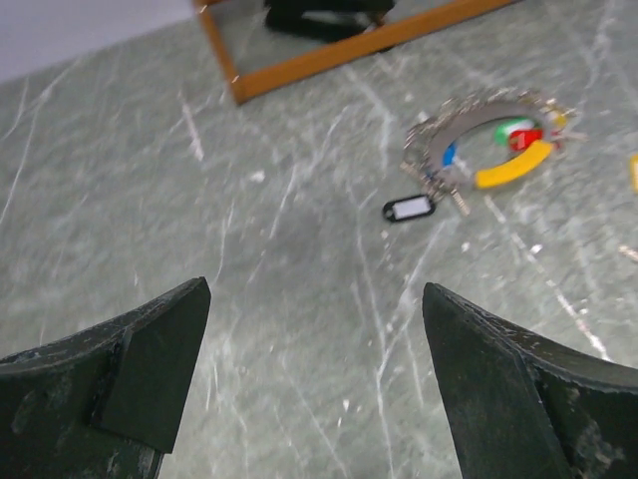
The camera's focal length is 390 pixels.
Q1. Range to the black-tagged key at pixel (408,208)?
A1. Depth: 14 in.

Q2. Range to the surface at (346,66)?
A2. Depth: 17 in.

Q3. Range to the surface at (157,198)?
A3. Depth: 15 in.

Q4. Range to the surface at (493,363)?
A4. Depth: 4 in.

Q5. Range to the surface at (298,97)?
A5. Depth: 17 in.

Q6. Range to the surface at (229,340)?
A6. Depth: 12 in.

